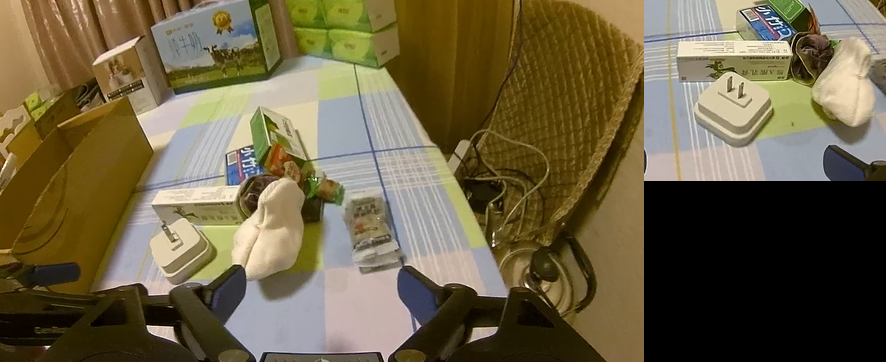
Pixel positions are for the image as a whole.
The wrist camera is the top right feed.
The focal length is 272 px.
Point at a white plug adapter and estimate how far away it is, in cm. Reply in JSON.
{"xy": [733, 108], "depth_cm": 25.0}
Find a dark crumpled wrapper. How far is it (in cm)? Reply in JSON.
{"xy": [810, 57], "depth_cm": 29.2}
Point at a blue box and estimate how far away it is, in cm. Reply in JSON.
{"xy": [767, 24], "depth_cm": 34.2}
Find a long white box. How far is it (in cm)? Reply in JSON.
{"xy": [735, 65], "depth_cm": 29.7}
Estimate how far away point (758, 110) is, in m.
0.251
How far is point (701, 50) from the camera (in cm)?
29.0
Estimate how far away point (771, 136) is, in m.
0.264
